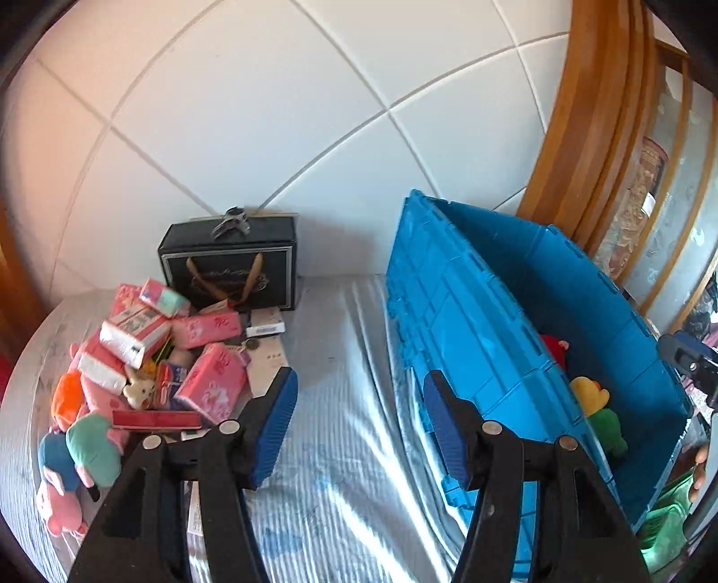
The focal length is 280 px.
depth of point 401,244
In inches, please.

about 18.7 inches

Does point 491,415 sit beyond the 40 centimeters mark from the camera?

nope

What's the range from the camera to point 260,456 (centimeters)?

about 6.7 centimeters

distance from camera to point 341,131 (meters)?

about 0.479 meters

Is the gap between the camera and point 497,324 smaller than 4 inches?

nope

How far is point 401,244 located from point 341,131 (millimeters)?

about 268 millimeters

